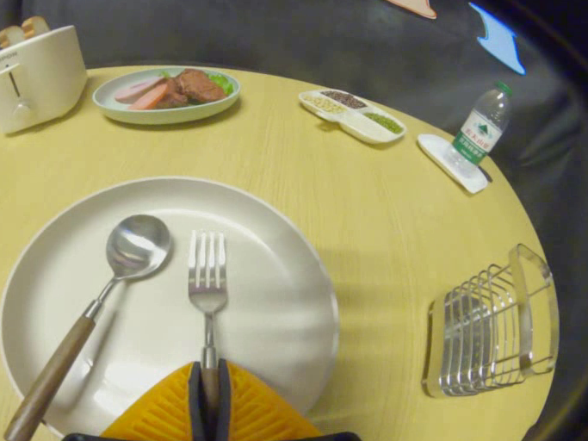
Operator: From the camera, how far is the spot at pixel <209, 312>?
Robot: The depth of the spot at pixel <209, 312> is 6.6 inches.
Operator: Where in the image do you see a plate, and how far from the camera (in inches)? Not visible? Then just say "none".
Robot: <278, 328>, 7.0 inches
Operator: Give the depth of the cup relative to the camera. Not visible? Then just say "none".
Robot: none
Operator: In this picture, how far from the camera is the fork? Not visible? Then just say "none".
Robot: The fork sits 7.2 inches from the camera.
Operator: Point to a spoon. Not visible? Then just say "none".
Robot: <106, 285>
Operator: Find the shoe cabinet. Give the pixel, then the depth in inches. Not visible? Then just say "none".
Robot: none
